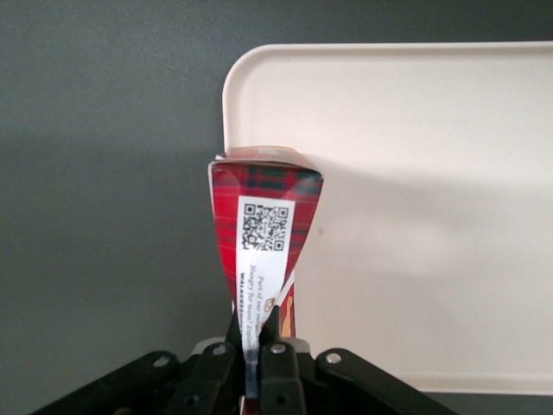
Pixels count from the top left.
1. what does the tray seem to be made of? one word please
plastic
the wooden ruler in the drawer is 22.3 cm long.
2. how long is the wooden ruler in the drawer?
the wooden ruler is 22.3 cm long.
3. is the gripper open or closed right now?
it's closed on the package.
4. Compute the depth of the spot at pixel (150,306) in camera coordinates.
10.9 inches
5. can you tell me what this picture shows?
a black gripper is holding a red tartan package with a qr code on a white strip, over the edge of a pale tray on a dark grey surface.
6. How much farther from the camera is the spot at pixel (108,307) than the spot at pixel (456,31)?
2.3 inches
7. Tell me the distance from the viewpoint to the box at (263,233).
4.7 inches
